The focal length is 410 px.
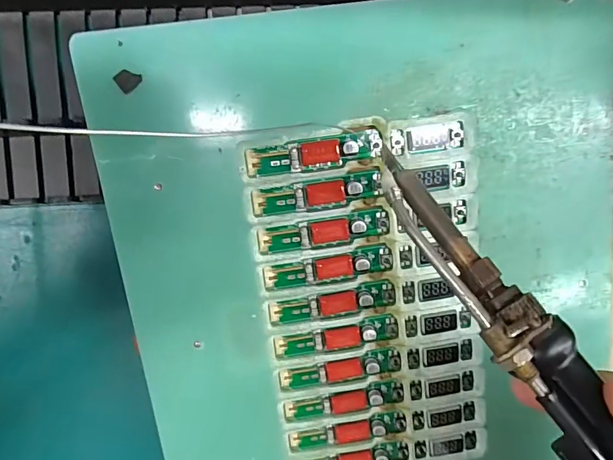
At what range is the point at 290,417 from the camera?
198 mm

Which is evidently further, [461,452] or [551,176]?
[461,452]

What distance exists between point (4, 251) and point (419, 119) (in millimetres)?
217

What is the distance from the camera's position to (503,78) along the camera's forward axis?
0.556 ft

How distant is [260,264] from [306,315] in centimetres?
3.3

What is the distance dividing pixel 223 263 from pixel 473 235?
0.111 meters

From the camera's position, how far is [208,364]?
0.185 m

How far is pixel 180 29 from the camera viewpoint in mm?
155

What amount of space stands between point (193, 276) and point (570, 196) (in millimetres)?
169

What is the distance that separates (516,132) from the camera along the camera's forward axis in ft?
0.573

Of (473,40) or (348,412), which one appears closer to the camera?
(473,40)

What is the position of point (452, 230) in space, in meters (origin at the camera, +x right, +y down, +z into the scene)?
(0.051, 0.000, 0.145)

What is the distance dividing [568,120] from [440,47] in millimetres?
64

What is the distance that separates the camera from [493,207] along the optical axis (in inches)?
7.12

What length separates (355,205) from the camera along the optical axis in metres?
0.177

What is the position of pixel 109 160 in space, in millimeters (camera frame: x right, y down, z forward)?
(-77, -27, 161)

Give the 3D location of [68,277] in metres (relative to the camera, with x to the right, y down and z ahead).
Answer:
(-0.127, 0.025, 0.221)

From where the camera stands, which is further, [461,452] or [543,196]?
[461,452]

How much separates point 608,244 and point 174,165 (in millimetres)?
196

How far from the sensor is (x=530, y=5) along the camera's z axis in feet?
0.539

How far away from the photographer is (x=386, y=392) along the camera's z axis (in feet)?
0.654
